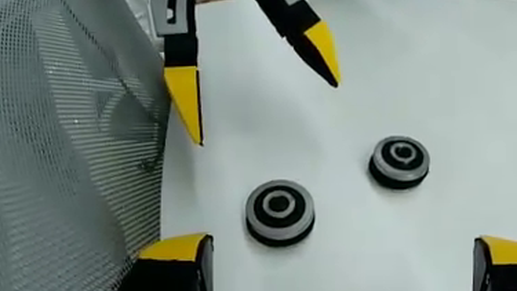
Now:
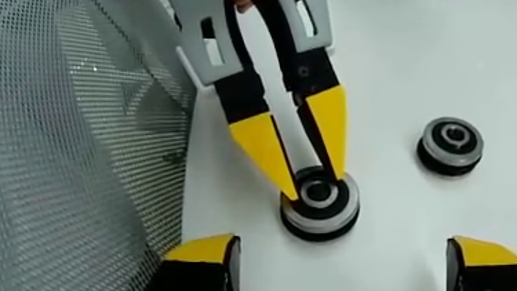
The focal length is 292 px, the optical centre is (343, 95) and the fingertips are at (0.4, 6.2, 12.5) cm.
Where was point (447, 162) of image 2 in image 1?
[395, 177]
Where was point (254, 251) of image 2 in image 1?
[223, 254]
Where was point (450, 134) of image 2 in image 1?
[398, 152]
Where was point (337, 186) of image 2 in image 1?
[294, 199]
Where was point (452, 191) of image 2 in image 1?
[402, 202]
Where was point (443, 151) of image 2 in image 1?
[391, 167]
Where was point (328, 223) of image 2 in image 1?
[287, 231]
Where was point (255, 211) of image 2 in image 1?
[224, 218]
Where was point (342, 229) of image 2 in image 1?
[299, 236]
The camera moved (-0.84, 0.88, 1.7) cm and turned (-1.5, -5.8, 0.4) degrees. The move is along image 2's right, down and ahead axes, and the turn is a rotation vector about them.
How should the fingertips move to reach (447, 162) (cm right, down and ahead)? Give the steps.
Match in image 1: (395, 177)
Lens distortion: too large to triangulate
Depth by eye: about 16.6 cm
Right of the camera: about 6.3 cm
Down from the camera: about 4.0 cm
Offset = (right, down, depth) - fingertips = (6.3, 4.0, 16.6) - (0.4, 6.2, 12.5) = (5.9, -2.2, 4.1) cm
Between the fingers? no
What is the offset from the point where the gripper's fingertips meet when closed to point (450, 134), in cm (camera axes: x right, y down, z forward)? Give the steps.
Match in image 1: (398, 152)
Lens distortion: too large to triangulate
Depth by eye: about 18.2 cm
Right of the camera: about 7.0 cm
Down from the camera: about 2.6 cm
Offset = (right, down, depth) - fingertips = (7.0, 2.6, 18.2) - (0.4, 6.2, 12.5) = (6.6, -3.6, 5.7) cm
Between the fingers? no
